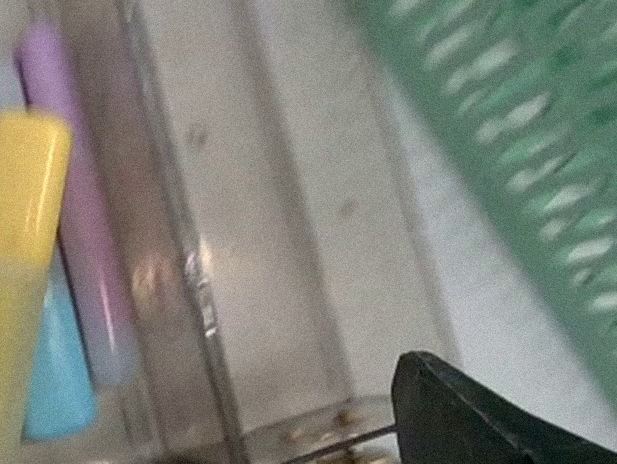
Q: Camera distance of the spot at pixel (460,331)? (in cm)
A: Looks like 31.7cm.
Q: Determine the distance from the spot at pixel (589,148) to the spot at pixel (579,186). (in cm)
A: My estimate is 1.7cm.
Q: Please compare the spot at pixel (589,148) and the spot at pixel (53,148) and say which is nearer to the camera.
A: The spot at pixel (53,148) is in front.
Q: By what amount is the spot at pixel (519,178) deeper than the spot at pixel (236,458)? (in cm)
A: About 11.5cm.
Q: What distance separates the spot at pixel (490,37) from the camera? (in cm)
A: Around 29.9cm.
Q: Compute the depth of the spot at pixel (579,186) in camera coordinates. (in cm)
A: It's roughly 30.9cm from the lens.
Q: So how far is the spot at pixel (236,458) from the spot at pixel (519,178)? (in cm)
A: It comes to 17.4cm.
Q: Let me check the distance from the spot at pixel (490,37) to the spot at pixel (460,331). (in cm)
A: Somewhere around 11.0cm.
